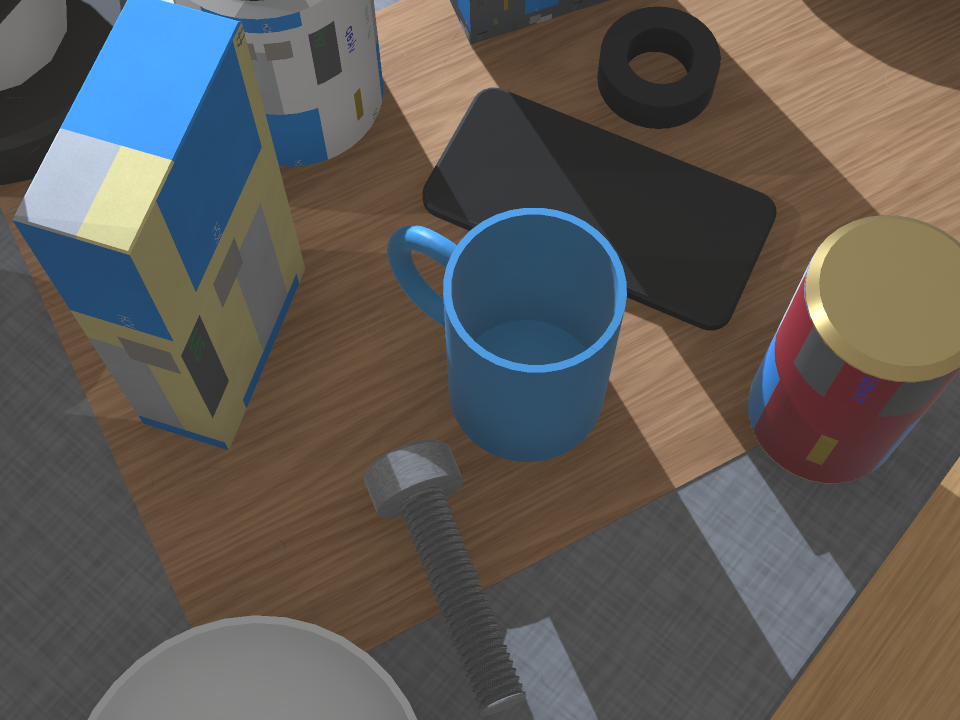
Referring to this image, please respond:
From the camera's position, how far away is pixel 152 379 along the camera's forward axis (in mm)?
531

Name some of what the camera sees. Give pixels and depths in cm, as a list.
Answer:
- box (170, 219): 44.6 cm

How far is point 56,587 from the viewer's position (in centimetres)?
56.6

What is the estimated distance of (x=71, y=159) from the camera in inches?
17.10

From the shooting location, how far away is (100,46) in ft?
2.07

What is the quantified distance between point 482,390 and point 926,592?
1044mm

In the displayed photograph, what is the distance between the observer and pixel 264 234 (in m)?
0.55

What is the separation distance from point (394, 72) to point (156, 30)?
0.22 metres

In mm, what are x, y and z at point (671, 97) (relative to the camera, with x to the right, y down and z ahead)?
(90, -123, 638)

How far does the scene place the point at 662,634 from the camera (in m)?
0.56

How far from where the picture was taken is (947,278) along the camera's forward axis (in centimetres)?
48.5

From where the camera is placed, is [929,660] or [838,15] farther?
[929,660]

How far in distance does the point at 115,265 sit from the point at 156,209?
22 mm

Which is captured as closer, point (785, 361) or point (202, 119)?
point (202, 119)

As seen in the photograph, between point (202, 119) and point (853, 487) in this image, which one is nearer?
point (202, 119)

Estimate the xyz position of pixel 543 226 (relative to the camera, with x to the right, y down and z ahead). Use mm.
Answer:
(25, -52, 529)

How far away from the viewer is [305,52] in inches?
22.14

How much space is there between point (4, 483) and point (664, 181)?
1.059ft
